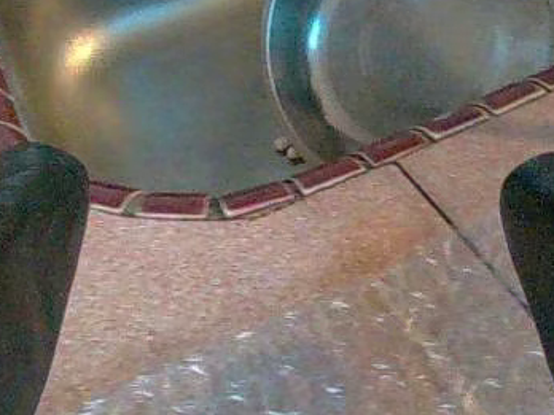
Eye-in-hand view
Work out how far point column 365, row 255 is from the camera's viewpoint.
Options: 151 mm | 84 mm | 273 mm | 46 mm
151 mm
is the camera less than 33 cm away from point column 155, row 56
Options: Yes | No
No
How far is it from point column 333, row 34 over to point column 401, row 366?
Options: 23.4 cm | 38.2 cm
23.4 cm
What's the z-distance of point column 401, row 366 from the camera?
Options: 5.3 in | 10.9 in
5.3 in
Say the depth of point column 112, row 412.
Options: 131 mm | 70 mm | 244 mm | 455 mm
131 mm
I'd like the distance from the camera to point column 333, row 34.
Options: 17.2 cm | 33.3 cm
33.3 cm
